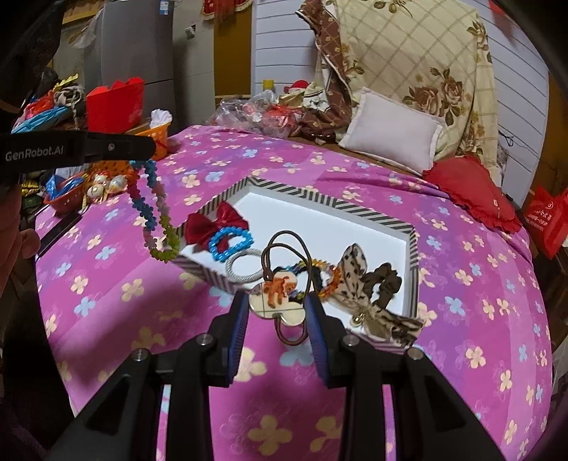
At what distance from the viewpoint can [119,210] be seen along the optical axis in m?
0.395

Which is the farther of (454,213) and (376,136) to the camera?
(376,136)

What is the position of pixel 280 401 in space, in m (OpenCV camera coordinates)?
(0.006, 0.149, 0.164)

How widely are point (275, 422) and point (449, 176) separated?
2.635 feet

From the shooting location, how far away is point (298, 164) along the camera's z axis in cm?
57.2

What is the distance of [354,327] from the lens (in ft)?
0.718

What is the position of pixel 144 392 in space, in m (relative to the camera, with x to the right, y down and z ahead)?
(-0.042, 0.048, 0.048)

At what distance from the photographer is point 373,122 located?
760 mm

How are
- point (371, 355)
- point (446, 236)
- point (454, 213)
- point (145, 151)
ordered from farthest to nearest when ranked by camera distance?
point (454, 213) > point (446, 236) > point (145, 151) > point (371, 355)

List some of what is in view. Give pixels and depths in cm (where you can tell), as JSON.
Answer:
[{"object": "bedspread", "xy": [117, 283], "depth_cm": 25.5}, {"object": "black-and-white striped box", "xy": [368, 213], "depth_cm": 34.3}, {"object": "red bow", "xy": [213, 223], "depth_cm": 31.3}, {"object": "multicoloured bead bracelet", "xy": [153, 212]}, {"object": "round charm hair tie", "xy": [276, 295]}]

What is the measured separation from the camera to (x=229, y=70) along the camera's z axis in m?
1.098

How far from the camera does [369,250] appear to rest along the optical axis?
0.316 m

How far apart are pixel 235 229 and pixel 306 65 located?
3.694ft

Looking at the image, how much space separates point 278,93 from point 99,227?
3.913 ft

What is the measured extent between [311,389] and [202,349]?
0.515ft

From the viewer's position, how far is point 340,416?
0.149 meters

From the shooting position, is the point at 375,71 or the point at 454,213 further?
the point at 375,71

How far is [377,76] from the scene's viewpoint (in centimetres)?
70.1
